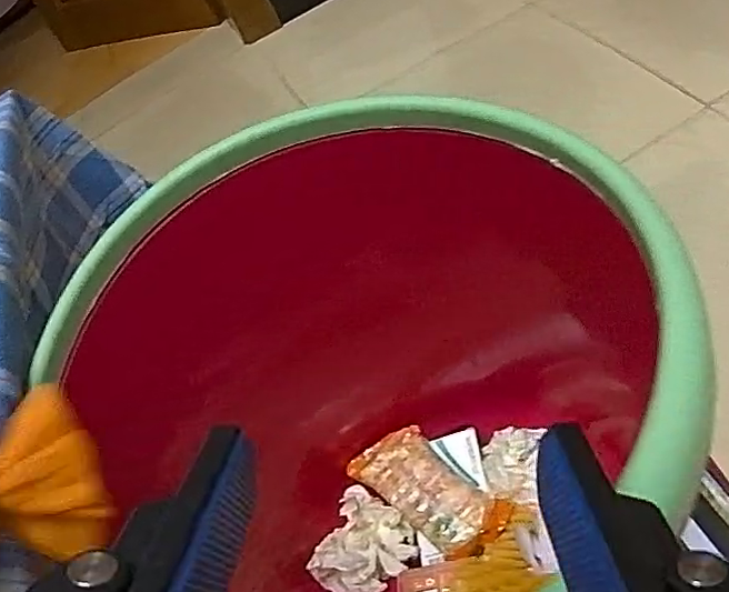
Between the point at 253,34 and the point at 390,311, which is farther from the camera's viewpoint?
the point at 253,34

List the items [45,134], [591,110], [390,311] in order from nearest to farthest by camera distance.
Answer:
[390,311]
[45,134]
[591,110]

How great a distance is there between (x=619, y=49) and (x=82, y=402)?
43.76 inches

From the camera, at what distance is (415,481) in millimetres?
387

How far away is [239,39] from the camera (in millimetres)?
1641

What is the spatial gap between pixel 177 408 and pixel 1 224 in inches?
4.92

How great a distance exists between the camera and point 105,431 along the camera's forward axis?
0.272 m

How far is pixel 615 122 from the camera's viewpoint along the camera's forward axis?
98.8cm

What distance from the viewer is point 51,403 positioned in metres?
0.192

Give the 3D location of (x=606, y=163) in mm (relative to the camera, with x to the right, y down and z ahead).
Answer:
(77, -42, 204)

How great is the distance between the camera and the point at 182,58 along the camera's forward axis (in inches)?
67.26

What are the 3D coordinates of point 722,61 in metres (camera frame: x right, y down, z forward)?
(0.599, -0.389, 0.982)

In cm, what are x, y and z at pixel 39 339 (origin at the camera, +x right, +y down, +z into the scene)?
(-14.2, 2.0, 27.4)

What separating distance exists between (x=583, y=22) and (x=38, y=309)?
3.862 ft

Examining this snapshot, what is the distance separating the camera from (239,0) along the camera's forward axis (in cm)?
151.6

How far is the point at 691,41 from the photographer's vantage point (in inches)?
40.91

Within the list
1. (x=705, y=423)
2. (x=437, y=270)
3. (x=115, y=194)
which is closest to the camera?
(x=705, y=423)

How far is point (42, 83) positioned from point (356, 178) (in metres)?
2.224

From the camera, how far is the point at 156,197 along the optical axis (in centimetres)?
28.3

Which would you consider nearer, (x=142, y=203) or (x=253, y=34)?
(x=142, y=203)

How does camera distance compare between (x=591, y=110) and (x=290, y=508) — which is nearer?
(x=290, y=508)

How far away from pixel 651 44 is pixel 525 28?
0.263m

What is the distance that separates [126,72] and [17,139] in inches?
63.84
